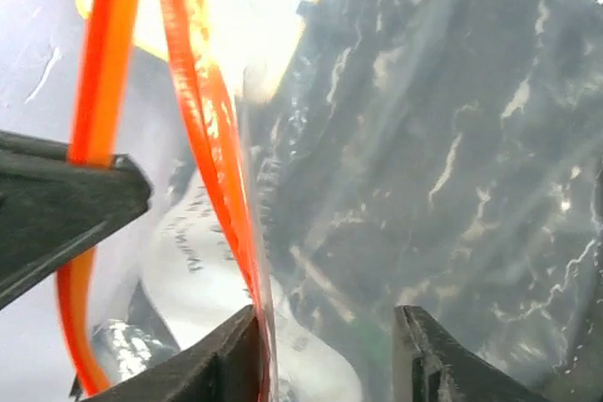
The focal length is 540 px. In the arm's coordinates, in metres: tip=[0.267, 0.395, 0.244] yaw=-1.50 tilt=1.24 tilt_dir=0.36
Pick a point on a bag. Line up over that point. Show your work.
Bag: at (427, 70)
Going straight down, the gripper lands at: (579, 354)
Offset right in the image ≈ -0.087 m
Offset up in the image ≈ 0.225 m
Image right, in the arm's axes = (cos(yaw), sin(yaw)) = (cos(-1.50), sin(-1.50)) = (0.071, -0.997)
Image up, in the arm's axes = (-sin(yaw), cos(yaw)) = (0.997, 0.071)
Move = offset right × image right + offset up × image up = -0.087 × (0.071, -0.997) + 0.225 × (0.997, 0.071) = (0.218, 0.103) m
Target = tip + move = (0.267, 0.395) + (0.218, 0.103) = (0.485, 0.498) m
Distance to move = √(0.218² + 0.103²) = 0.241 m
Lined up already (within 0.02 m)? 0.241 ≥ 0.02, so no
